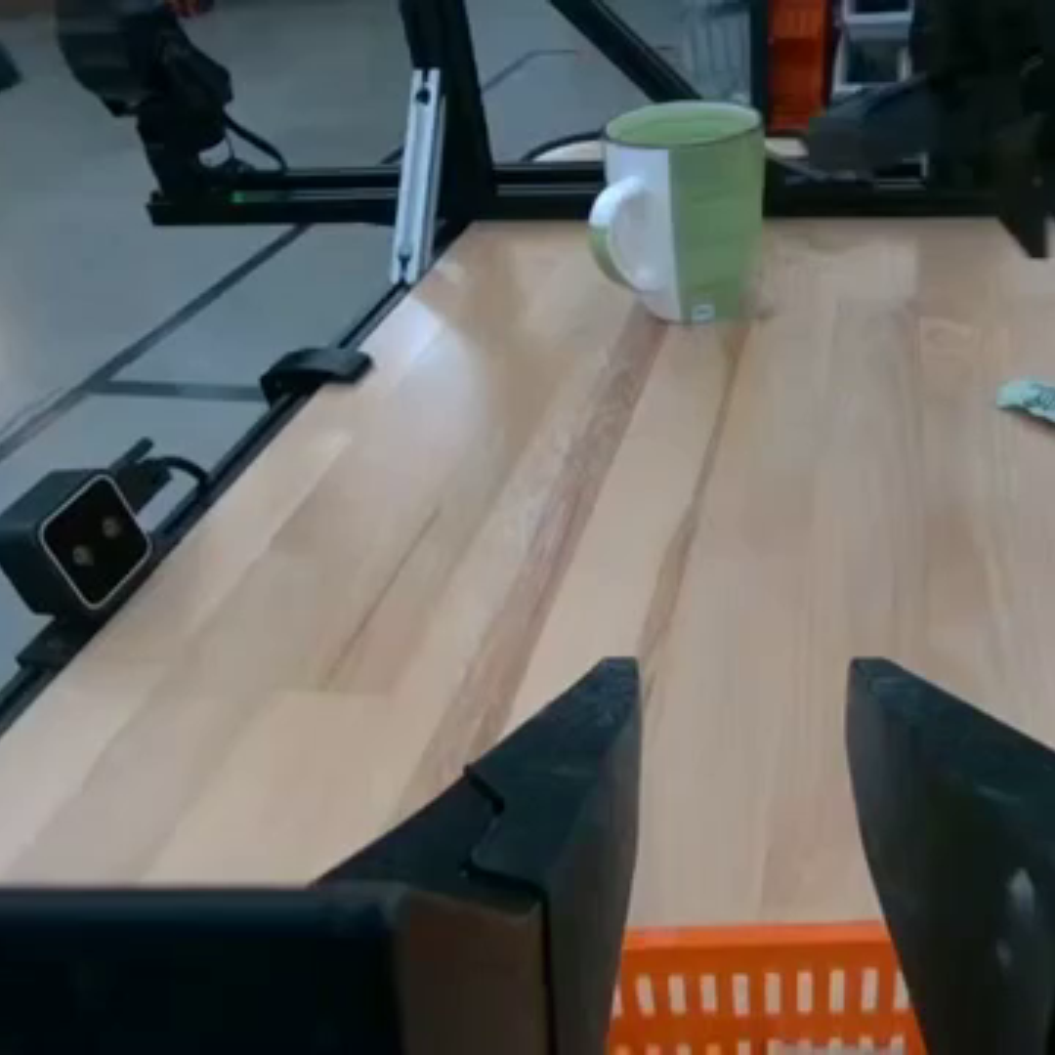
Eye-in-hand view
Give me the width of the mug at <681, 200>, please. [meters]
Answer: 0.093 m or so.
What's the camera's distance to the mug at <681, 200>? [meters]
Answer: Estimated at 0.490 m.
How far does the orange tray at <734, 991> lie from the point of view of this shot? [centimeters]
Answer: The camera is 20.5 cm from the orange tray at <734, 991>.
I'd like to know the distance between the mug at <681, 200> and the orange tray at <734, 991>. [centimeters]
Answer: roughly 39.3 cm
